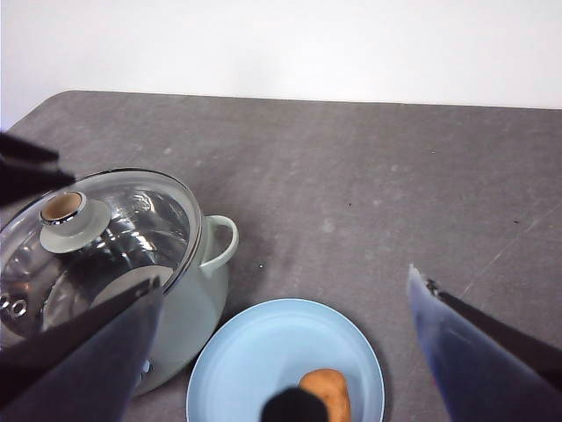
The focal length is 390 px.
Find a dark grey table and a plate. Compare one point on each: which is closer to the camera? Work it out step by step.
Dark grey table: pixel (395, 175), depth ≈ 62.9 cm
Plate: pixel (263, 351), depth ≈ 45.2 cm
Comparison: 45.2 < 62.9
Answer: plate
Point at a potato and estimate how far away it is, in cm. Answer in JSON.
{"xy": [326, 387], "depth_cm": 36.7}
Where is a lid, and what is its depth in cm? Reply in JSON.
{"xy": [132, 237], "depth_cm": 52.2}
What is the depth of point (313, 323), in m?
0.461
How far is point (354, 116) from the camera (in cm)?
76.0
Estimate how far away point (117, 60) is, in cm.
89.3
